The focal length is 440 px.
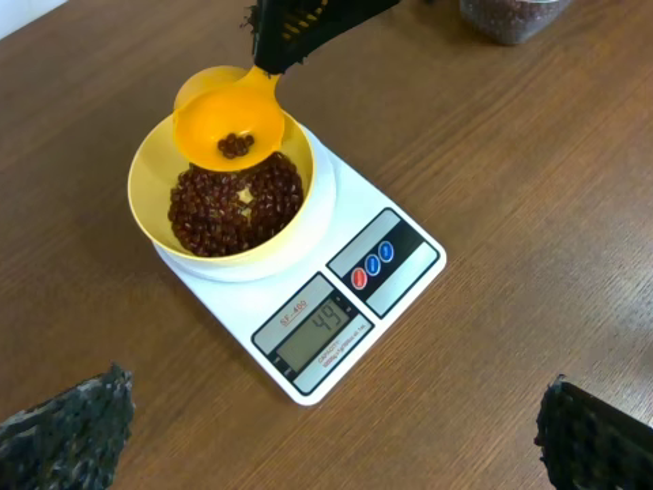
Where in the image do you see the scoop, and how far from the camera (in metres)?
(229,121), 0.262 metres

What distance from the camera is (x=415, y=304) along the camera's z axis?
12.94 inches

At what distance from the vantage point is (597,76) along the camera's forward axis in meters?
0.406

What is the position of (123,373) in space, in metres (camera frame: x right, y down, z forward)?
(-0.145, 0.092, 0.320)

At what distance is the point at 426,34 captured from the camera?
437mm

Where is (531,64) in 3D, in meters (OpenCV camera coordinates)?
(0.197, -0.173, 0.415)

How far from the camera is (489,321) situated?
0.321 m

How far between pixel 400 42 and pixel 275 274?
0.273 meters

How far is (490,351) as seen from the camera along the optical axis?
31.2 centimetres

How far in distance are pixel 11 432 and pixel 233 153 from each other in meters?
0.213

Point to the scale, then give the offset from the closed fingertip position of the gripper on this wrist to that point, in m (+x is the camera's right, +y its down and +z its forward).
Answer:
[373,272], offset (0.032, -0.014, 0.225)

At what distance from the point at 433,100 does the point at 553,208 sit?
144 mm

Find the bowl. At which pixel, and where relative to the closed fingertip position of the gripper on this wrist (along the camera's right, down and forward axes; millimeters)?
(150,172), offset (-121, -83, 208)

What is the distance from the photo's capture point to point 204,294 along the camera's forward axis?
31.5cm

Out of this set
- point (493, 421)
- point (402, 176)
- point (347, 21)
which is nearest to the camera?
point (347, 21)

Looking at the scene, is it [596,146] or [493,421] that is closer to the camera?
[493,421]

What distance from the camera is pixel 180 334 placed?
329 millimetres

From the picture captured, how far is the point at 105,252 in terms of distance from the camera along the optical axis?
359 mm

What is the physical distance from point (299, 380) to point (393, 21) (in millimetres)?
363

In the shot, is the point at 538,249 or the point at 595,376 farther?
the point at 538,249
